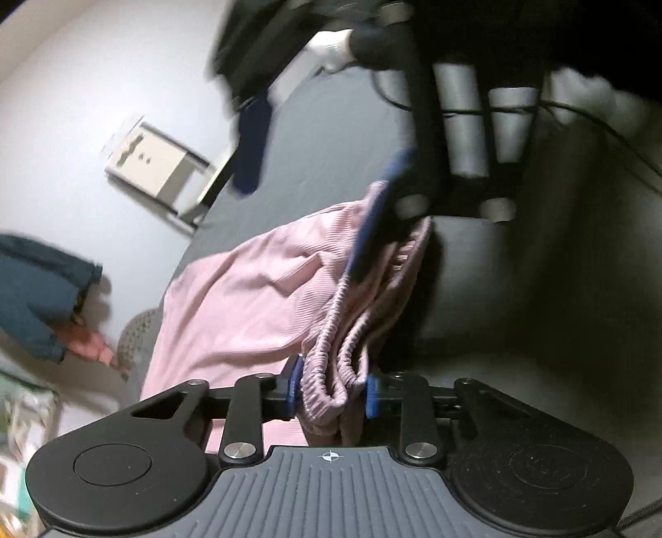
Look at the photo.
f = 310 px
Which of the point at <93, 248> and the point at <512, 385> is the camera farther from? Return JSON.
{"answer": "point at <93, 248>"}

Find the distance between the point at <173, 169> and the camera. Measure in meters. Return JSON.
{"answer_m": 1.45}

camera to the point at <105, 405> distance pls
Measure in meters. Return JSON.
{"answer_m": 1.12}

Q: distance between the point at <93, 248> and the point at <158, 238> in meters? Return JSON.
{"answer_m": 0.38}

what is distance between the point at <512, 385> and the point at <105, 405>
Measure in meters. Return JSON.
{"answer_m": 1.57}

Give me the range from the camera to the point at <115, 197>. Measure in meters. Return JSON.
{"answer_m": 1.32}

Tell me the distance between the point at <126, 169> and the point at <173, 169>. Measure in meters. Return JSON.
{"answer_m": 0.27}

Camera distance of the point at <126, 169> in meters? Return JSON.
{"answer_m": 1.30}

